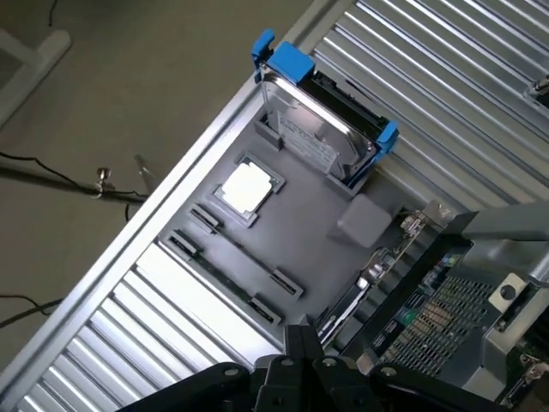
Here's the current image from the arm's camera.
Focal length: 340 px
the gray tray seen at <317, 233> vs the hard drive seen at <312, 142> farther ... The gray tray.
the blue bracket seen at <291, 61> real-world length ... 1 in.
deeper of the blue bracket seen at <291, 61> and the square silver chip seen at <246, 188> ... The square silver chip.
